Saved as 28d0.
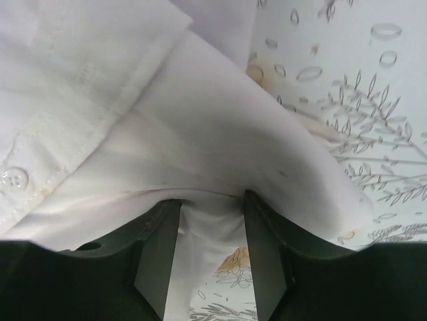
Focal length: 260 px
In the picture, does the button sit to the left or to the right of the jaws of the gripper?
left
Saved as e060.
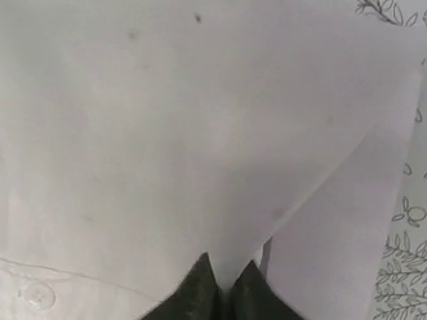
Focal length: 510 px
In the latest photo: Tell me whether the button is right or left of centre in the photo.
left
